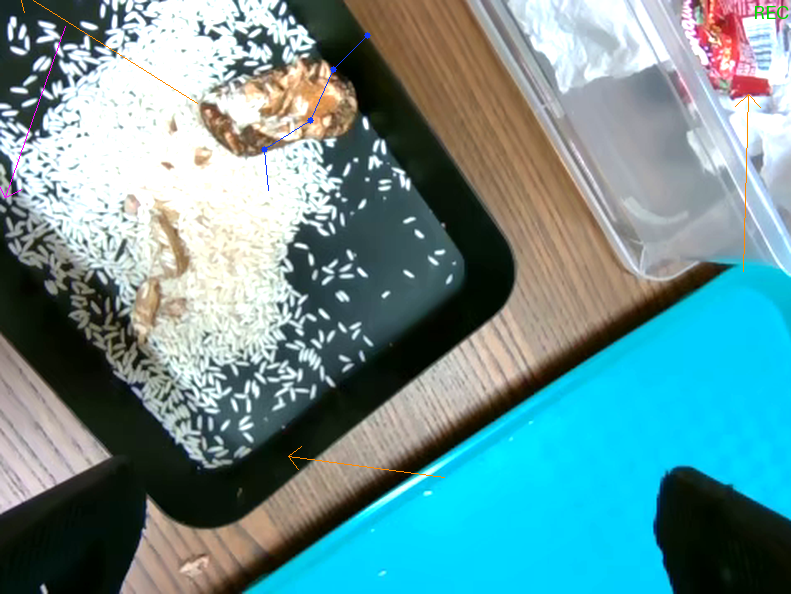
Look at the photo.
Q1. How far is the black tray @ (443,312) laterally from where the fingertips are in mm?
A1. About 20 mm right.

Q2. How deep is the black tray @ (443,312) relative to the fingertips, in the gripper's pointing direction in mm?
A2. The black tray @ (443,312): 172 mm.

